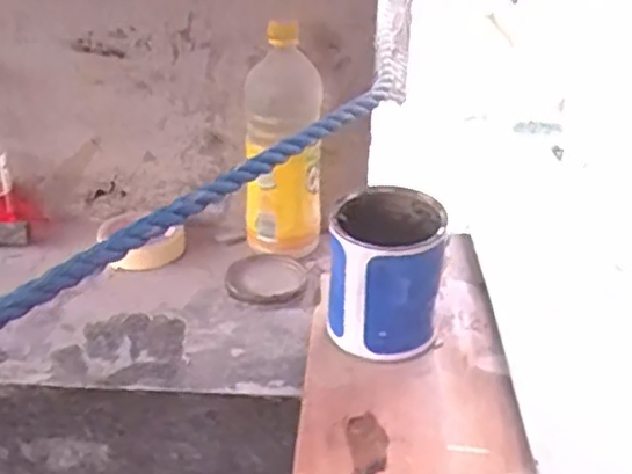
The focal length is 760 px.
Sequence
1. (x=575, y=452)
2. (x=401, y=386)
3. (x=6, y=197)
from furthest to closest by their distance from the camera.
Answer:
(x=6, y=197), (x=401, y=386), (x=575, y=452)

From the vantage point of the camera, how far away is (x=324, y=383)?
0.649 m

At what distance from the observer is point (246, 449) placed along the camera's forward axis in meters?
0.691

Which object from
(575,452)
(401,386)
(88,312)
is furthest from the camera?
(88,312)

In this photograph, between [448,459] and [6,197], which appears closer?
[448,459]

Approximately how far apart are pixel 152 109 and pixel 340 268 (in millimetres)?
362

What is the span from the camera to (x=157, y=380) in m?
0.678

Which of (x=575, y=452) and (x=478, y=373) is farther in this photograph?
(x=478, y=373)

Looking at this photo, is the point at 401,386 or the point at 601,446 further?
the point at 401,386

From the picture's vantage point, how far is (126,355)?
701 mm

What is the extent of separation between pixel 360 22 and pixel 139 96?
264 mm

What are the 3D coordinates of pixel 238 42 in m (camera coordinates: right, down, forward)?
(-0.083, -0.209, 0.816)

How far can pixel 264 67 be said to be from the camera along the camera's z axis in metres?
0.784

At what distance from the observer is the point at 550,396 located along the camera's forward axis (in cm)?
60.3

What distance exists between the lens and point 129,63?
83.8 cm

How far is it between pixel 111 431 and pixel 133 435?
0.066 ft

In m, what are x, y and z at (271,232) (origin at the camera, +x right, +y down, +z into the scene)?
(-0.050, -0.005, 0.856)

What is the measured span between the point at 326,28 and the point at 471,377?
40.2 centimetres

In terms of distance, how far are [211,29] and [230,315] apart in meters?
0.306

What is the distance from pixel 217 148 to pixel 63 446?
377 mm

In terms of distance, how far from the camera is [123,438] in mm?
692

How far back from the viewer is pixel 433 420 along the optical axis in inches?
23.79

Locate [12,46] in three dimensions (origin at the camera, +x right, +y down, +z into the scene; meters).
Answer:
(-0.340, -0.213, 0.850)
